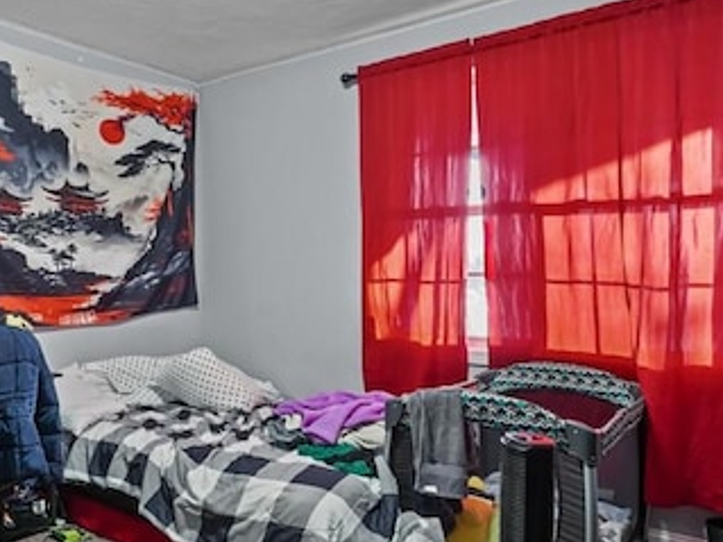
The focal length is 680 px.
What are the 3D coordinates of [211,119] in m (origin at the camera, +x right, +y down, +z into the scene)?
(-1.02, -1.03, 4.48)

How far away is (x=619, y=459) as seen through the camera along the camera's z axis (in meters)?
3.05

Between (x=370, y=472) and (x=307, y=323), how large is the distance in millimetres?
1530

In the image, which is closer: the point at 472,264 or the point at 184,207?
the point at 472,264

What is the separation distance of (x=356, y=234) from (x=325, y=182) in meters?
0.38

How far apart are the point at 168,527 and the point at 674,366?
2.11 meters

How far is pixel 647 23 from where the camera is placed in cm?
307

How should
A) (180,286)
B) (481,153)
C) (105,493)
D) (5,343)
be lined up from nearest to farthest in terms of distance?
(5,343) < (105,493) < (481,153) < (180,286)

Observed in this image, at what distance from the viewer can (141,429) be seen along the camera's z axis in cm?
295

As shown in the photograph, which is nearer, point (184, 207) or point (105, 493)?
point (105, 493)

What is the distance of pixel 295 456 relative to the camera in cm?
270

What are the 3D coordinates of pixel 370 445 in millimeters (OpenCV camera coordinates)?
(21, 750, 2972)

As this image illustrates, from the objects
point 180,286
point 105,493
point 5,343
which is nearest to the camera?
point 5,343

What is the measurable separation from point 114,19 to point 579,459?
2892 mm

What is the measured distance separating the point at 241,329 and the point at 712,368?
8.43 feet

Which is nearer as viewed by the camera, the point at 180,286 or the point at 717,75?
the point at 717,75

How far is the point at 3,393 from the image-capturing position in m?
2.20

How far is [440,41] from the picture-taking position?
3.62m

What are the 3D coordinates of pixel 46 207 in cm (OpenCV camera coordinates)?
(-172, -35, 347)

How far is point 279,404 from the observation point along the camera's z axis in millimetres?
3594

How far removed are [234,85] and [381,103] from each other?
1189 millimetres

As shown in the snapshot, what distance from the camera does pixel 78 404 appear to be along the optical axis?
10.5ft

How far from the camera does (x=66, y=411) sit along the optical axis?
10.2ft
